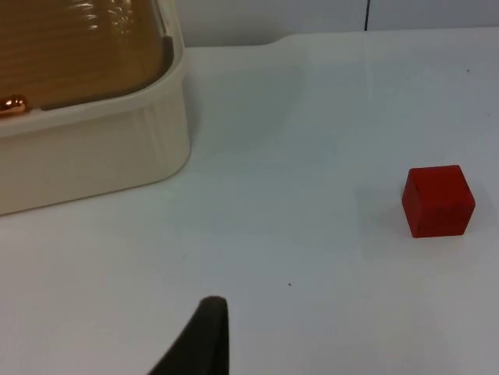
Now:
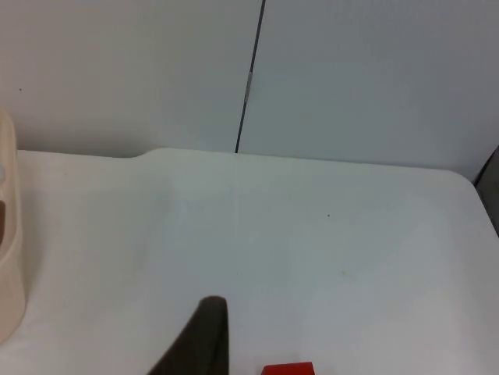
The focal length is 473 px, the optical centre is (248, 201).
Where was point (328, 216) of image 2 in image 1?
[468, 71]
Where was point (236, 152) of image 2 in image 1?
[365, 30]
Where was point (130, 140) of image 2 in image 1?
[264, 30]
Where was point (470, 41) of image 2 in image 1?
out of view
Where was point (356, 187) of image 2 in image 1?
[497, 46]
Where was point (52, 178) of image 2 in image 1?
[201, 65]
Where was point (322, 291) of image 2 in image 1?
[465, 129]
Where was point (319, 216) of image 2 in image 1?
[457, 72]
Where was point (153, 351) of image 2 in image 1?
[300, 177]
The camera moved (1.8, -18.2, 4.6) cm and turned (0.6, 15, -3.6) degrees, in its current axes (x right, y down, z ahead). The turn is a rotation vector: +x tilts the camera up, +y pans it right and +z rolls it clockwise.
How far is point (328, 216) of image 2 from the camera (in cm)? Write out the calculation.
Match in image 1: (468, 71)
Lens distortion: small
With the camera's turn undone = (468, 71) rotated by (-0.6, -15, 3.6) degrees = (337, 96)
Shift in y = 96 - 216 = -120 px
Pixels from centre = 96 - 201 = -105 px
Depth = (focal length * move down - pixels from centre * move ahead) / shift = (473 * (-18.2) - (-105) * 4.6) / (-120) = (-8608.6 - (-483)) / (-120) = -8125.6 / (-120) = 67.7 cm
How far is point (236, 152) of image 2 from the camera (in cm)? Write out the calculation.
Match in image 1: (365, 30)
Lens distortion: small
With the camera's turn undone = (365, 30) rotated by (-0.6, -15, 3.6) degrees = (249, 45)
Shift in y = 45 - 152 = -107 px
Pixels from centre = 45 - 201 = -156 px
Depth = (focal length * move down - pixels from centre * move ahead) / shift = (473 * (-18.2) - (-156) * 4.6) / (-107) = (-8608.6 - (-717.6)) / (-107) = -7891 / (-107) = 73.7 cm
